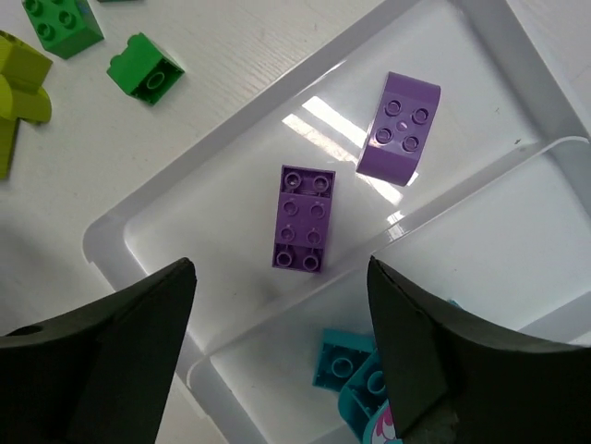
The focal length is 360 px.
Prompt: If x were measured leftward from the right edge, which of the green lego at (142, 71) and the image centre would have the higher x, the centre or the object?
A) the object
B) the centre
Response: A)

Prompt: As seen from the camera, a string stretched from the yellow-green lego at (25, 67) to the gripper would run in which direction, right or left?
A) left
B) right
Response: B)

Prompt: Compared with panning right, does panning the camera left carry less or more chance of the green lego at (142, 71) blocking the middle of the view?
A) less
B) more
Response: B)

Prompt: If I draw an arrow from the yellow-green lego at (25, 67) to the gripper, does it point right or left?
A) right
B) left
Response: A)

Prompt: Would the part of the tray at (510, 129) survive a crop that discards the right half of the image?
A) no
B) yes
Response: A)

